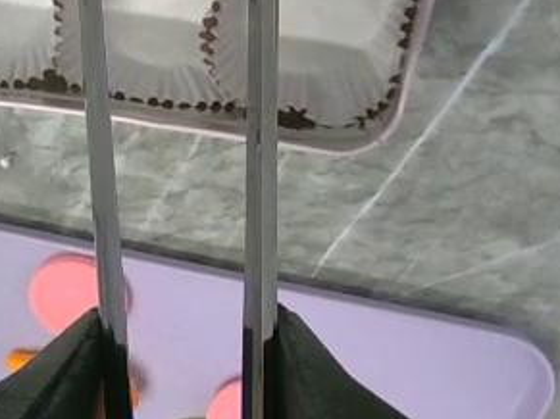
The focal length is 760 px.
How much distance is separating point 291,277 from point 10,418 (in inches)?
9.84

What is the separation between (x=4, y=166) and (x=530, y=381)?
25.4cm

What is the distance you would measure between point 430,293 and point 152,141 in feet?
0.451

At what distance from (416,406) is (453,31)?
0.589 ft

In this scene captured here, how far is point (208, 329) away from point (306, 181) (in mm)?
86

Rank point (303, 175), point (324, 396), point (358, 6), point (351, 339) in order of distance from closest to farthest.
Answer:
point (324, 396)
point (358, 6)
point (303, 175)
point (351, 339)

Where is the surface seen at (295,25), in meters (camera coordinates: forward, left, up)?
(0.275, -0.005, 0.066)

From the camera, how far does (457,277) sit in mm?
334

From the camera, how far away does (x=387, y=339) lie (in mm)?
346

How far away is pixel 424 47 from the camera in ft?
0.935

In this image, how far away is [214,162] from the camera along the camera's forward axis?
308 mm

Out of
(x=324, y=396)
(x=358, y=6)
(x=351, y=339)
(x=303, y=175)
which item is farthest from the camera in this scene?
(x=351, y=339)

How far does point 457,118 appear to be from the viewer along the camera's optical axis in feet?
0.978

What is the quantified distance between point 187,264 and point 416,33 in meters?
0.145

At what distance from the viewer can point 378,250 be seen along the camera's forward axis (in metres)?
0.328

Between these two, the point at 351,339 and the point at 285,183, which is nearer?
the point at 285,183

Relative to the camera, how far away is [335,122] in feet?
0.860

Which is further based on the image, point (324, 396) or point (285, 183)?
point (285, 183)

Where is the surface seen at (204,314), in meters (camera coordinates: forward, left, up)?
(0.340, 0.034, -0.048)

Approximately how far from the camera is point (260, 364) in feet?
0.444

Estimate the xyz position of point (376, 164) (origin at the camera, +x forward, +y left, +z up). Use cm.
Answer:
(30.8, -3.8, 1.8)

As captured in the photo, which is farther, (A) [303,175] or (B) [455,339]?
(B) [455,339]

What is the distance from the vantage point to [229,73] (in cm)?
25.7
